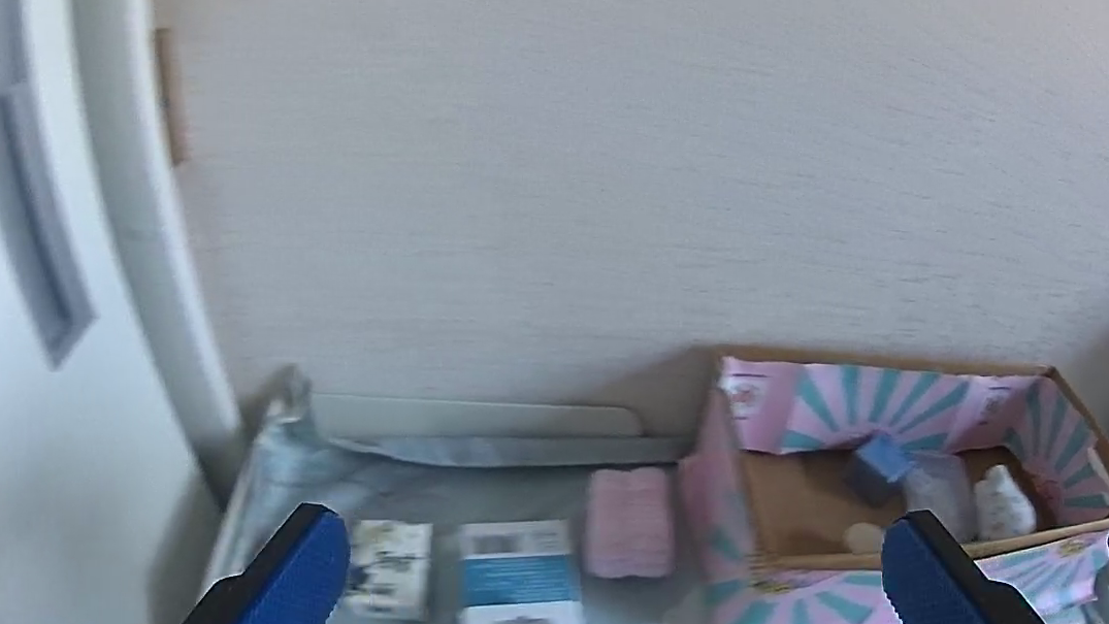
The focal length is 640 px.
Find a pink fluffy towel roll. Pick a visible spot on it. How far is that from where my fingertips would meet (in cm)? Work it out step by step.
Where the fingertips would meet: at (615, 518), depth ≈ 13.1 cm
Pink fluffy towel roll: at (630, 522), depth ≈ 40.2 cm
Ahead = object depth - fingertip depth = 40.2 - 13.1 = 27.1 cm
Right of the fingertips ≈ 1.0 cm
Down from the fingertips ≈ 7.5 cm
Distance = √(ahead² + right² + down²) = √(27.1² + 1.0² + 7.5²) = 28.1 cm
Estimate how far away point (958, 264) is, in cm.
41.7
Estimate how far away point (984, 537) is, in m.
0.410
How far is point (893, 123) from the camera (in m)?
0.352
